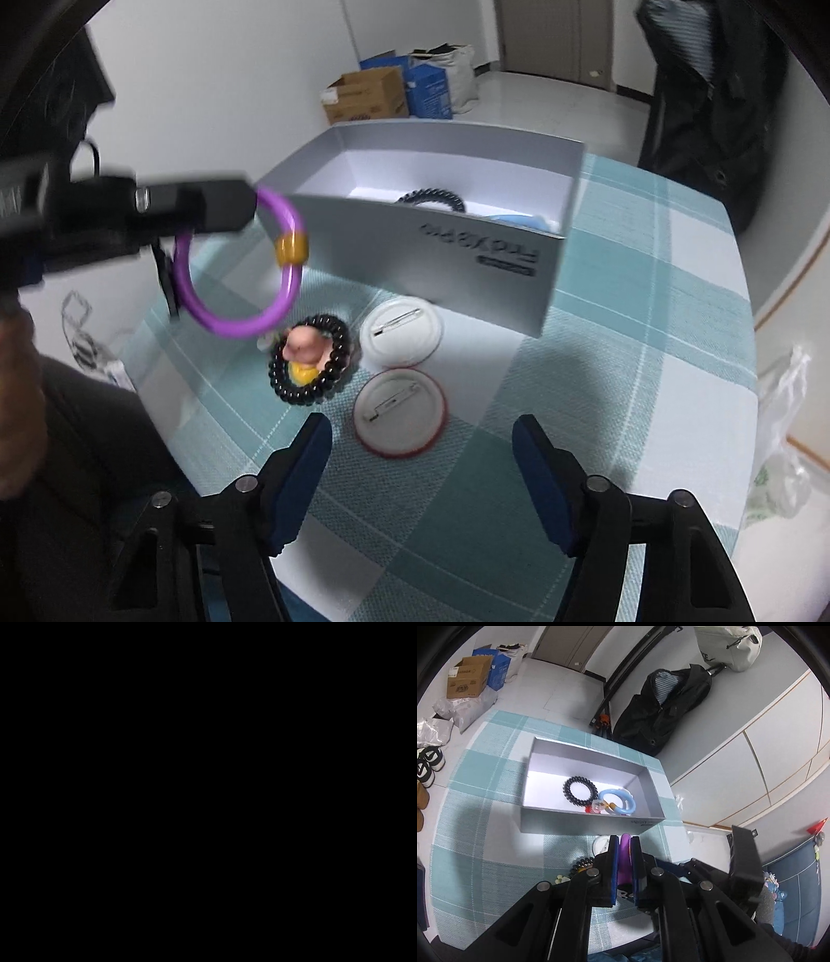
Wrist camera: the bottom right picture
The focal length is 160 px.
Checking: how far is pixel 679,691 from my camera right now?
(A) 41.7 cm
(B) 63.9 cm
A

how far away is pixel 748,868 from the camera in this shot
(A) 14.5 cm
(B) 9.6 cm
B

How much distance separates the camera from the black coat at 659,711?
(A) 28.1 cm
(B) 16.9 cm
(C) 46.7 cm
C

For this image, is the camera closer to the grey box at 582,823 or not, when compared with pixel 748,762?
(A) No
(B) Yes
B

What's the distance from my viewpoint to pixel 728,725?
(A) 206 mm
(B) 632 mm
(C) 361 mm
C

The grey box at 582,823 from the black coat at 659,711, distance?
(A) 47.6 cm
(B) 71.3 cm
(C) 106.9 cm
A

